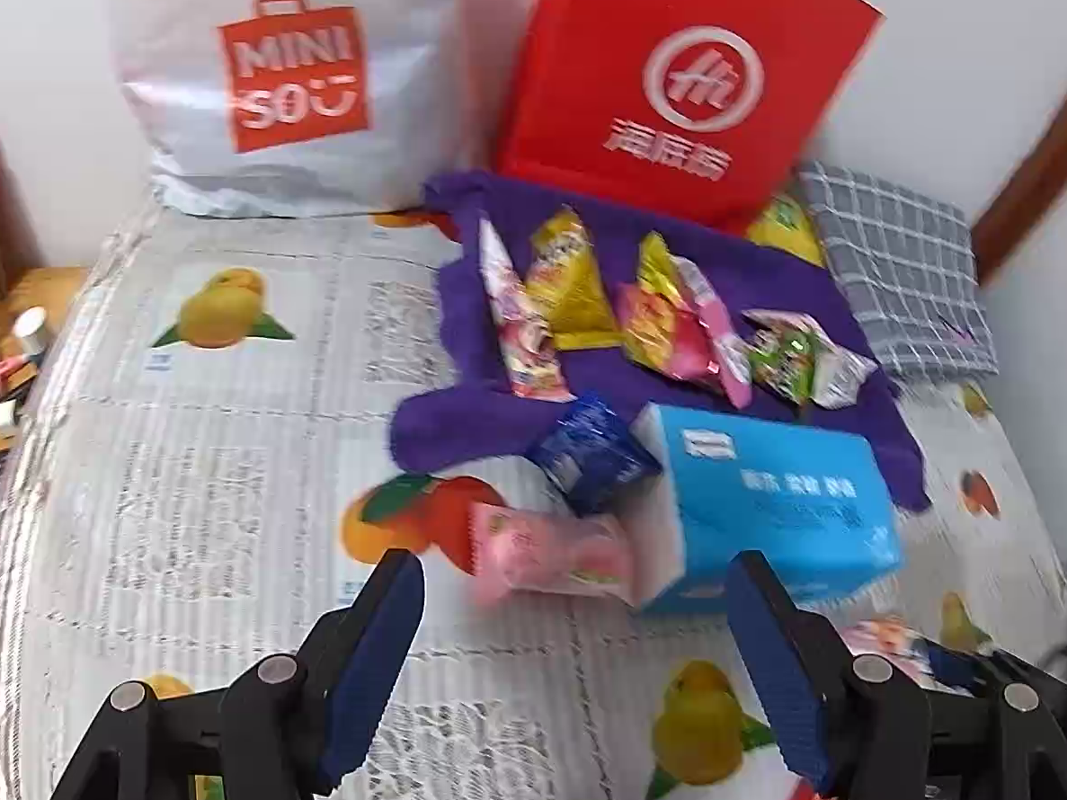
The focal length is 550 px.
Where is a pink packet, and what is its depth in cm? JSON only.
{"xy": [520, 548], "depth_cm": 24.0}
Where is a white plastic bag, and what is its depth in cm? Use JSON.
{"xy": [256, 90], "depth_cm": 24.6}
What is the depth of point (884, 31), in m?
0.394
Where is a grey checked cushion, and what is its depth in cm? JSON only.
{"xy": [900, 248], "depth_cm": 52.9}
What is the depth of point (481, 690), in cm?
21.3
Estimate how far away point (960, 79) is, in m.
0.434
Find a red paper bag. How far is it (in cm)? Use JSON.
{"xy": [685, 54], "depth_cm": 30.9}
